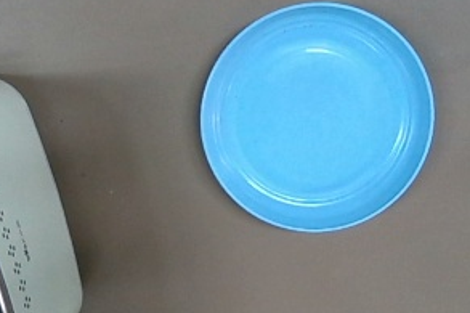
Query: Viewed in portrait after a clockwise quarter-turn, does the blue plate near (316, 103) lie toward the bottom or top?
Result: bottom
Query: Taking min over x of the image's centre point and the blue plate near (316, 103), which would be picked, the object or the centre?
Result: the centre
